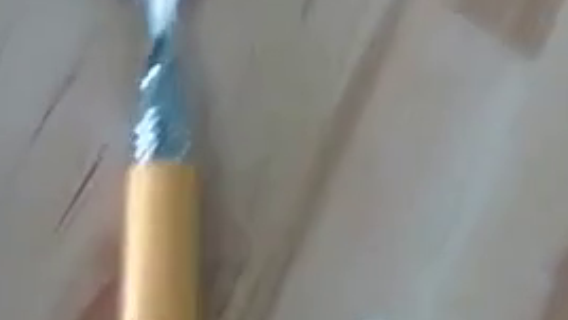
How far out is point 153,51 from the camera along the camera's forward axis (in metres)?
0.143

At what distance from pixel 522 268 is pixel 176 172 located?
0.096 metres

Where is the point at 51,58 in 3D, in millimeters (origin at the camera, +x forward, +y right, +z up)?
(134, -46, 20)

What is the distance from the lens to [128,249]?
132 millimetres

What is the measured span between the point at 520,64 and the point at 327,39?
0.181 ft

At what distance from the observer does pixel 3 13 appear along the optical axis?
0.131 m

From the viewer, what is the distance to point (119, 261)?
136 millimetres

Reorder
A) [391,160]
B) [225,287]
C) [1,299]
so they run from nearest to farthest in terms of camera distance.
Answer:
[1,299]
[225,287]
[391,160]

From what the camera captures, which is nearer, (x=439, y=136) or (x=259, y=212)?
(x=259, y=212)

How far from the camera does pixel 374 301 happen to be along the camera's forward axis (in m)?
0.162

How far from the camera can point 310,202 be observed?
156 millimetres

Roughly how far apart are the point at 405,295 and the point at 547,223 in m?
0.047

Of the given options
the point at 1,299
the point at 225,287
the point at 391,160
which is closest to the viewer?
the point at 1,299

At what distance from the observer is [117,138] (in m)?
0.139

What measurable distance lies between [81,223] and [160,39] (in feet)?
0.135

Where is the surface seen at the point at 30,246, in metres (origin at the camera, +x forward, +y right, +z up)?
(0.129, -0.050, -0.017)

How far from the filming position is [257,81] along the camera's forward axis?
153 mm

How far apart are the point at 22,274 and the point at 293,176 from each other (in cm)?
6.2

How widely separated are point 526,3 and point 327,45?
0.193 feet

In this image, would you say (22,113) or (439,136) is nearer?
(22,113)

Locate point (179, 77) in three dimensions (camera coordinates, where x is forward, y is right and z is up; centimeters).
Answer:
(14.5, -2.2, 1.7)

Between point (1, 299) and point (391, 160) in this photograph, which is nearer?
point (1, 299)

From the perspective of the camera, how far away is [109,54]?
5.48 inches
